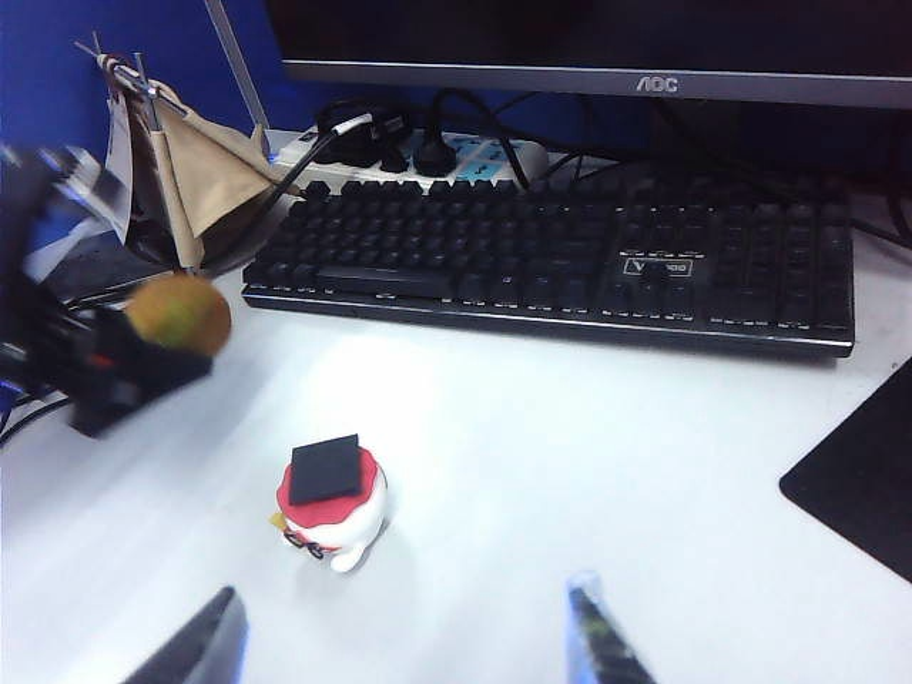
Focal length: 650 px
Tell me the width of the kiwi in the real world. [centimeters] 5.5 centimetres
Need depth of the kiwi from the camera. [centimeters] 35.6 centimetres
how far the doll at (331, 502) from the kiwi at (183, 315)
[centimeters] 13.4 centimetres
